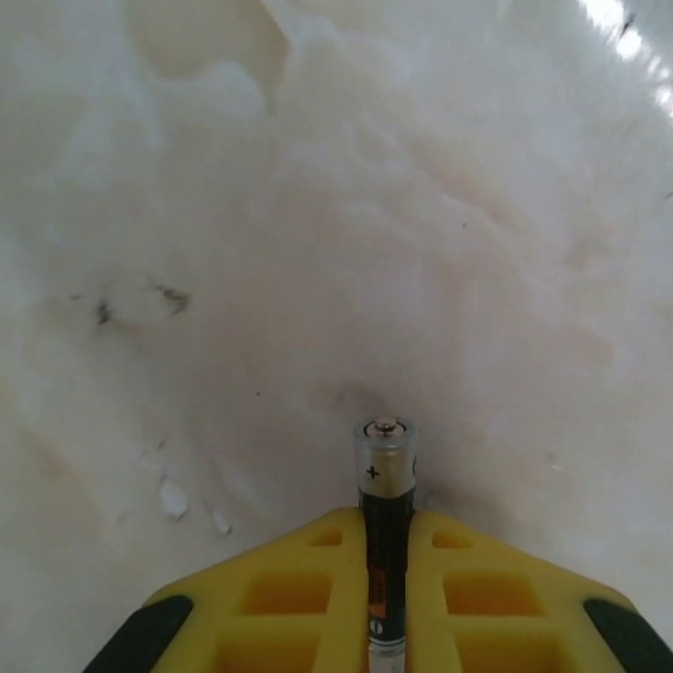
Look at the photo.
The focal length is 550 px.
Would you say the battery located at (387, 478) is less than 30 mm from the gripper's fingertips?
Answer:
yes
